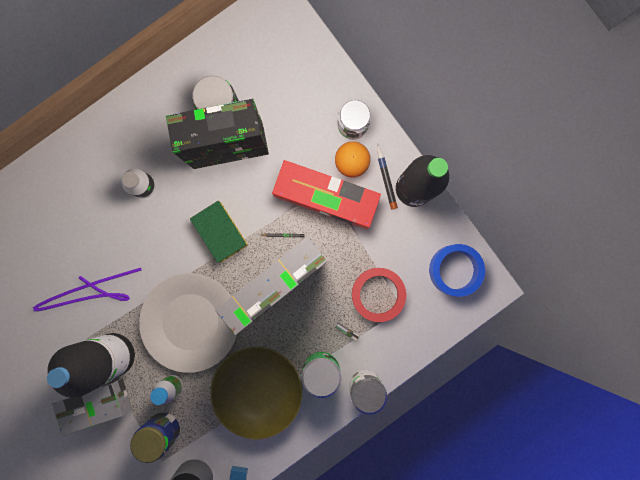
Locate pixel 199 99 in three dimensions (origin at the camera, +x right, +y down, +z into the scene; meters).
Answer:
(-0.226, -0.264, 1.362)

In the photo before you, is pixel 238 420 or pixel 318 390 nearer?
pixel 318 390

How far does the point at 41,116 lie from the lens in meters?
1.369

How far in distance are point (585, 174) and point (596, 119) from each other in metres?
0.181

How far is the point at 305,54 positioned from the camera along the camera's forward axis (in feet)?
4.846

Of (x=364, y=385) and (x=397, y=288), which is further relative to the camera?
(x=397, y=288)

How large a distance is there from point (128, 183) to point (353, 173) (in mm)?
429

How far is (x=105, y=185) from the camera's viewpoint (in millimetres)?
1466

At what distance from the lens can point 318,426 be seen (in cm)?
144.6

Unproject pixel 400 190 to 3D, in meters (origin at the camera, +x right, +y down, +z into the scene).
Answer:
(0.154, -0.095, 1.393)

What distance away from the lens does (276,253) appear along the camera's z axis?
1.460 m

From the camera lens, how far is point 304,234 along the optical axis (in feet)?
4.777

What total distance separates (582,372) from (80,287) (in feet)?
5.215

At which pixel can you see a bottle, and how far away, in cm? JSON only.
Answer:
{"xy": [89, 364], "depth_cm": 120.3}

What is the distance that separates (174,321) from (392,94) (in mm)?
1202

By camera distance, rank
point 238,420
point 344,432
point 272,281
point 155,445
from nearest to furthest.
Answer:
point 272,281, point 155,445, point 238,420, point 344,432

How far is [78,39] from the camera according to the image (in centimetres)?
233.8

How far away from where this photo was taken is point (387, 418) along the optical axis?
228.7cm
